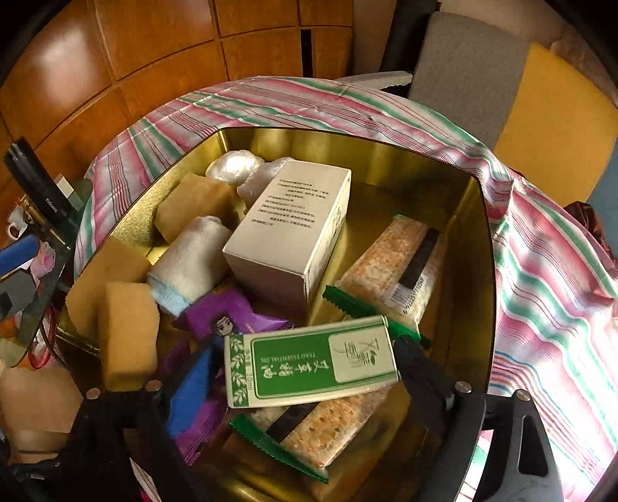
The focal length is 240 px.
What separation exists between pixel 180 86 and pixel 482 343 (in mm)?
951

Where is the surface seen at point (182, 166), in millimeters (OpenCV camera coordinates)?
(-125, -104, 198)

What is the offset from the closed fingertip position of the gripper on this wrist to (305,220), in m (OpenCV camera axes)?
(-0.002, -0.065, 0.002)

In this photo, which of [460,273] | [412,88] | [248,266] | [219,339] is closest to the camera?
[219,339]

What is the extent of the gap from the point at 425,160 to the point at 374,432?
20.8 centimetres

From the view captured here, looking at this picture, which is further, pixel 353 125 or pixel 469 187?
pixel 353 125

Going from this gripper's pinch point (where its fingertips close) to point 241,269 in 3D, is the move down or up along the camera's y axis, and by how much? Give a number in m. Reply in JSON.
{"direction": "up", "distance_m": 0.037}

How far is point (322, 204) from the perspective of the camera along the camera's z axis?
0.453 ft

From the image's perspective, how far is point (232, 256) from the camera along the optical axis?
0.123 m

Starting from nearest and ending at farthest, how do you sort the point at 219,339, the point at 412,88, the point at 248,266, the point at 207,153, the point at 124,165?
the point at 219,339 < the point at 248,266 < the point at 207,153 < the point at 124,165 < the point at 412,88

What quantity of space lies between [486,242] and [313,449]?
158mm

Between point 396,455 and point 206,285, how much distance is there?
157mm

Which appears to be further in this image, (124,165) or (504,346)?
(124,165)

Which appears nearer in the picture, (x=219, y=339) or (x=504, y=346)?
(x=219, y=339)

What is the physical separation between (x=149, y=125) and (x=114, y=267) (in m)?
0.529

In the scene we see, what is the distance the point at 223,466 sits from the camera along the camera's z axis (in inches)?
4.18

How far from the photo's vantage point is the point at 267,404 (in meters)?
0.078

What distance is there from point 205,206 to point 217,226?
48 mm

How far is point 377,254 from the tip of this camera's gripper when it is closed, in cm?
6.3

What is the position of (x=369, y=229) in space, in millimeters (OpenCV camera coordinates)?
(51, -34, 191)

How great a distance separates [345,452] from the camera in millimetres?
111

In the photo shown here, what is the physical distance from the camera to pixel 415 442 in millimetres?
107

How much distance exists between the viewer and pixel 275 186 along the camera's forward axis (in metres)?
0.150

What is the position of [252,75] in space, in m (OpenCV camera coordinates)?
(-0.216, -0.772, 0.683)

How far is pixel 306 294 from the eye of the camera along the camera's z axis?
13.2 centimetres

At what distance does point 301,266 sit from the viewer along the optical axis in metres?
0.116

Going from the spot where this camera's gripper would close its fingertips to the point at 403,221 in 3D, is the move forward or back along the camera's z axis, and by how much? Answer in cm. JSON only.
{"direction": "forward", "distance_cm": 3.8}
